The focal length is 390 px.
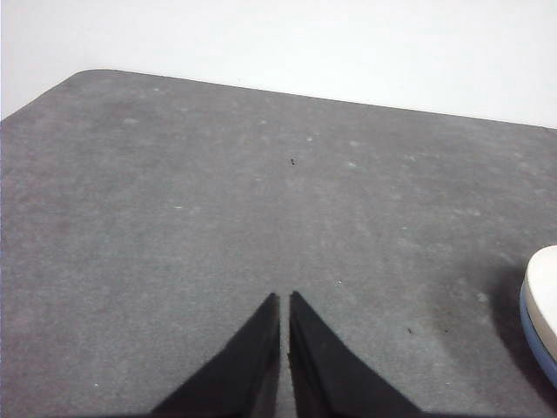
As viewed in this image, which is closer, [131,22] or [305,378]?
[305,378]

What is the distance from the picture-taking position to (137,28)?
650mm

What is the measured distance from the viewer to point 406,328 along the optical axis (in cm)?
28.2

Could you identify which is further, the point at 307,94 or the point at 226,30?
the point at 307,94

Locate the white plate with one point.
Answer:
(546, 292)

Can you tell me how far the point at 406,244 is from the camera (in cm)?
37.1

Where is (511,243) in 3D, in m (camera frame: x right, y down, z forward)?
(0.227, 0.034, 0.399)

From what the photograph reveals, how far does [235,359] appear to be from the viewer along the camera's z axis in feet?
0.275

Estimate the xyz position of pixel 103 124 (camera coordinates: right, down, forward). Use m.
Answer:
(-0.229, -0.107, 0.499)

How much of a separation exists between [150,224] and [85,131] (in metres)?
0.210

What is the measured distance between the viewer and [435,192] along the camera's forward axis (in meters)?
0.473

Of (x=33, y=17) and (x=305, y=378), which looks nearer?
(x=305, y=378)

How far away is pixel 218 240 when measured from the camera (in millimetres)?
335

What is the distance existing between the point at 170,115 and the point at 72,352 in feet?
1.278

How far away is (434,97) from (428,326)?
1.839 ft

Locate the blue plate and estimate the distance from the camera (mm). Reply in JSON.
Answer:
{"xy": [539, 344], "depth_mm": 249}

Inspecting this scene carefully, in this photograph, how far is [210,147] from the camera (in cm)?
48.7

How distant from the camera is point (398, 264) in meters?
0.343

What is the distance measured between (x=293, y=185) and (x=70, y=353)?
26.8 cm
